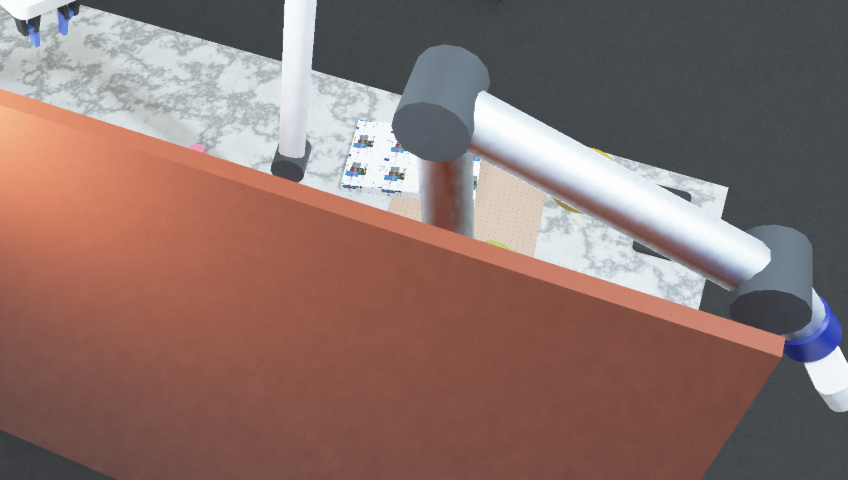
- pixel (688, 130) camera range: 2.54 m
- pixel (367, 153) depth (from camera): 1.52 m
- depth of pixel (317, 20): 2.86 m
- viewer distance to pixel (165, 171): 0.83 m
- pixel (384, 171) camera range: 1.49 m
